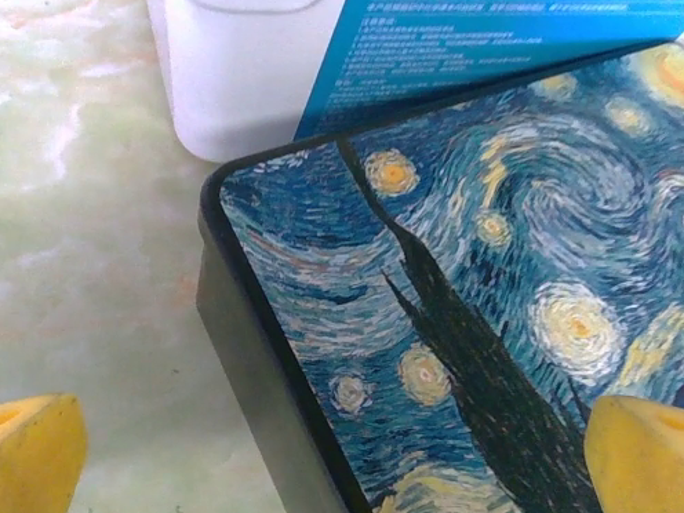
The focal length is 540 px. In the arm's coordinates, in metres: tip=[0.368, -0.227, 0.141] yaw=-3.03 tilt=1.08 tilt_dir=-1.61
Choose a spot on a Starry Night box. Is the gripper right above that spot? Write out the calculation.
Starry Night box: at (430, 284)
Where the gripper would land: (285, 432)
Offset right in the picture ≈ 0.039 m
Offset up in the picture ≈ 0.042 m
Picture right, in the arm's axes = (cos(yaw), sin(yaw)) = (cos(-3.03), sin(-3.03)) = (-0.994, -0.111)
Picture up, in the arm's axes = (-sin(yaw), cos(yaw)) = (0.111, -0.994)
Move = offset right × picture right + offset up × picture up = 0.039 × (-0.994, -0.111) + 0.042 × (0.111, -0.994) = (-0.034, -0.046) m
Goal = tip + move = (0.368, -0.227) + (-0.034, -0.046) = (0.334, -0.273) m
Length of the move = √((-0.034)² + (-0.046)²) = 0.057 m
Lined up (within 0.02 m)? 0.057 ≥ 0.02, so no
